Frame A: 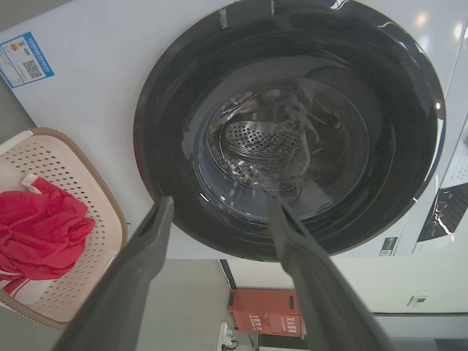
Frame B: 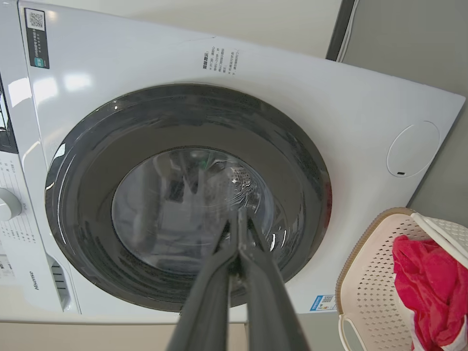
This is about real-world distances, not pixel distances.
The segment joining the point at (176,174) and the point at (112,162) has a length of 11.1 cm.
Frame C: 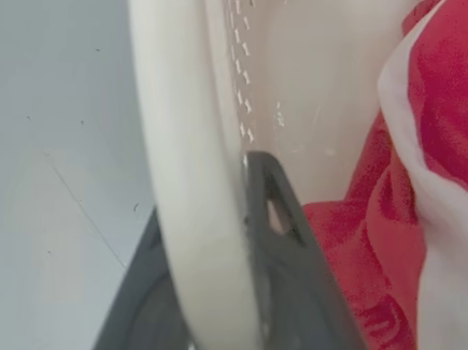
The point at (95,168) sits 25.6 cm from the camera.
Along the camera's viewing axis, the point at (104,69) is 25.0 cm out.
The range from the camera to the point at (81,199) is 25.8 cm.
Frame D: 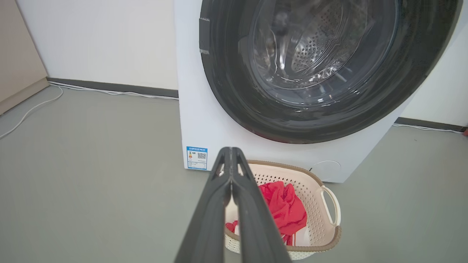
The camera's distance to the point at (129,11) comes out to 81.4 cm.
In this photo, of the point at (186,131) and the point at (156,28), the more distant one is the point at (156,28).
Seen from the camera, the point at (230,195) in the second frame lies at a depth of 45.0 cm.
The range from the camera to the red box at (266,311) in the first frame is 146.0 cm.
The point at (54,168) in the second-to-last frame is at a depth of 25.7 cm.
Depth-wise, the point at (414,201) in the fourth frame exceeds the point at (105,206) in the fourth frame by 12.2 cm.
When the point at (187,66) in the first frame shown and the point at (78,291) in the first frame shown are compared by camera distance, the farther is the point at (78,291) in the first frame shown.
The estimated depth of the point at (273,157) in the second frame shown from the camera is 34.2 cm.
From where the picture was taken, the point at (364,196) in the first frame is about 41.3 cm away.
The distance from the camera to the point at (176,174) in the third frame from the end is 41.3 cm.
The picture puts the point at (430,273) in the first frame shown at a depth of 112.9 cm.
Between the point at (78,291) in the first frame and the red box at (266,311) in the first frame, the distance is 131.1 cm.
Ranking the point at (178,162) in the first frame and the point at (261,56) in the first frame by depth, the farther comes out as the point at (178,162) in the first frame.
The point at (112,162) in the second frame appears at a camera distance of 32.9 cm.
